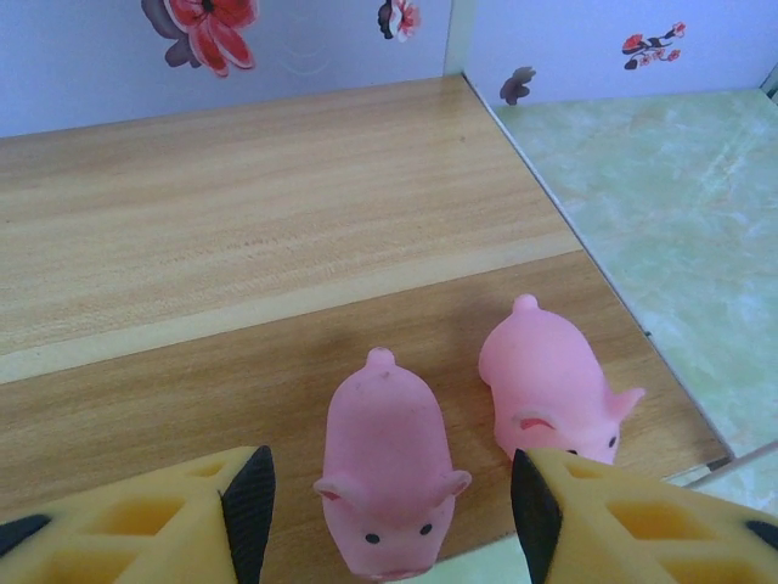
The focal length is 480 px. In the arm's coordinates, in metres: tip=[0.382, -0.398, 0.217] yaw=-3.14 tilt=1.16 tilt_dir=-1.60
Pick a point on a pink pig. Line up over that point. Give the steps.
Pink pig: at (390, 486)
Spot straight below the gripper: (392, 451)
Offset right in the image ≈ 0.000 m
Offset up in the image ≈ -0.007 m
Image right, in the arm's axes = (cos(yaw), sin(yaw)) = (cos(-3.14), sin(-3.14)) = (-1.000, -0.002)
Image up, in the arm's axes = (-sin(yaw), cos(yaw)) = (0.002, -1.000)
Move = offset right × image right + offset up × image up = 0.000 × (-1.000, -0.002) + (-0.007) × (0.002, -1.000) = (0.000, 0.007) m
New position = tip + move = (0.382, -0.398) + (0.000, 0.007) = (0.382, -0.391) m
Distance to move = √(0.000² + 0.007²) = 0.007 m
Lined up to begin with (within 0.02 m)? 0.007 < 0.02, so yes
